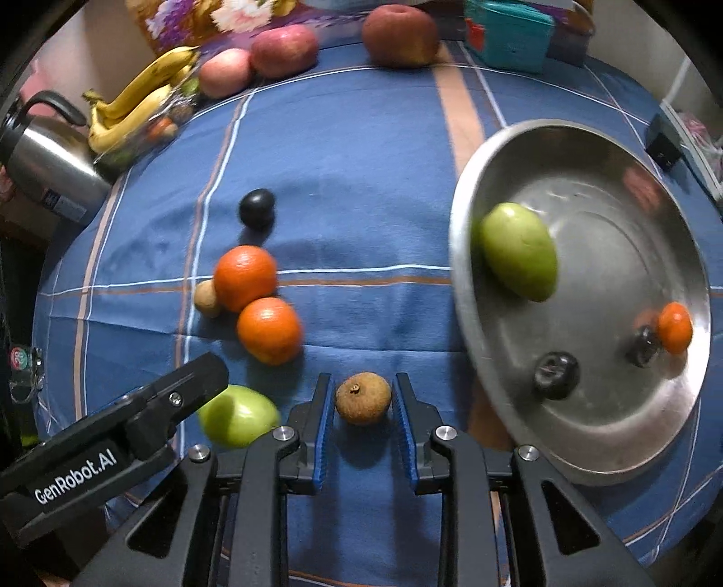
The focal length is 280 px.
Check whether the distance from the camera to the surface at (x=233, y=439) is below 200 mm. Yes or no? yes
At what distance from the camera does the surface at (x=520, y=134) appear? around 122 mm
how far the surface at (x=296, y=227) from the surface at (x=579, y=352) around 190 mm
